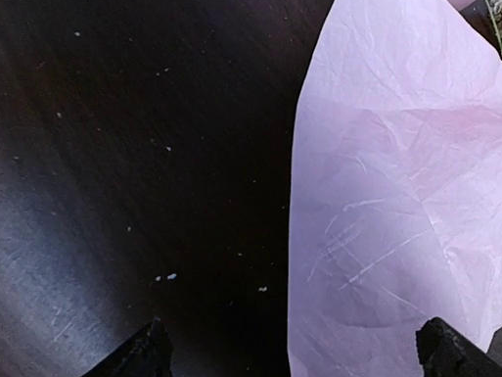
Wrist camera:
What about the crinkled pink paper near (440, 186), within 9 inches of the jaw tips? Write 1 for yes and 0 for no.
1
